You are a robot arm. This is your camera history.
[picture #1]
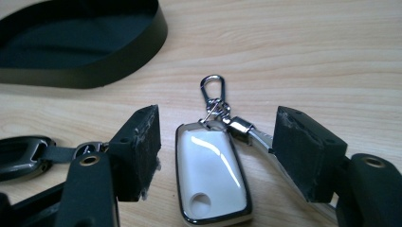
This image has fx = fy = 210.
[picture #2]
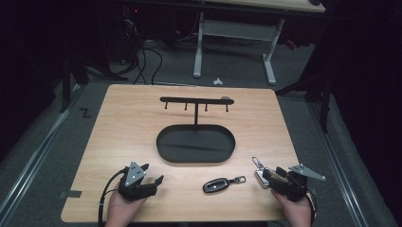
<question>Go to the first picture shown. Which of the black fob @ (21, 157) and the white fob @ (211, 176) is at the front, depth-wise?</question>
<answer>The white fob is in front.</answer>
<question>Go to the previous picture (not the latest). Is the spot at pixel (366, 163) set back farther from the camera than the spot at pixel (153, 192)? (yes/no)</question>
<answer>no</answer>
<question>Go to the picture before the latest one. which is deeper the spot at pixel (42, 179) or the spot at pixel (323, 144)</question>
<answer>The spot at pixel (42, 179) is further away.</answer>
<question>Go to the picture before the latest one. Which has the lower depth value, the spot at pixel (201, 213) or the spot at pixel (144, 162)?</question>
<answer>The spot at pixel (144, 162) is the nearer one.</answer>
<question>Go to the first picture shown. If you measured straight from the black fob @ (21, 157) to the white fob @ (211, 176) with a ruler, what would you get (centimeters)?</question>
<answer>They're about 15.5 cm apart.</answer>
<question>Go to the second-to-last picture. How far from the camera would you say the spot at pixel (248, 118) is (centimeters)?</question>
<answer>15.5 cm or so.</answer>
